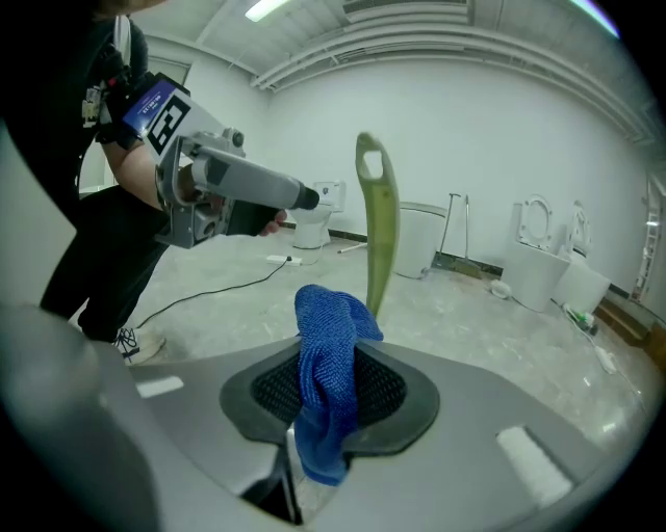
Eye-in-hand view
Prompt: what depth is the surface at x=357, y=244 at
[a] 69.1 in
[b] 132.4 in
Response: a

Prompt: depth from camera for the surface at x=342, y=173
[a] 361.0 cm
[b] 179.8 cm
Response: b

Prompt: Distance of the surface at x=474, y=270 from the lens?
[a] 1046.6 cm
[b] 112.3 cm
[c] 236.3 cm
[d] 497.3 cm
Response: b

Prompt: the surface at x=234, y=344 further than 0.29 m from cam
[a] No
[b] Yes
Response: b

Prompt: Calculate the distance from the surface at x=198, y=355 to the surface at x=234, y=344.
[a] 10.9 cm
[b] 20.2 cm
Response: a

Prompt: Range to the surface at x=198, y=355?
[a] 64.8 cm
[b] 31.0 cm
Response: b

